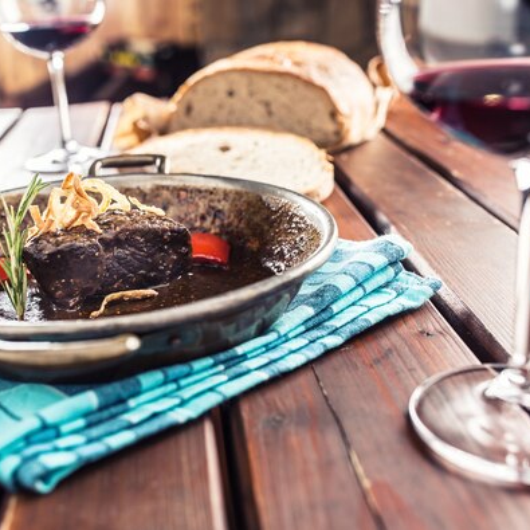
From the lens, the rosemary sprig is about 24.8 inches away.
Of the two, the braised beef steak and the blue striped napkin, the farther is the braised beef steak.
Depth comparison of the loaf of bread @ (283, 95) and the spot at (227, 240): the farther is the loaf of bread @ (283, 95).
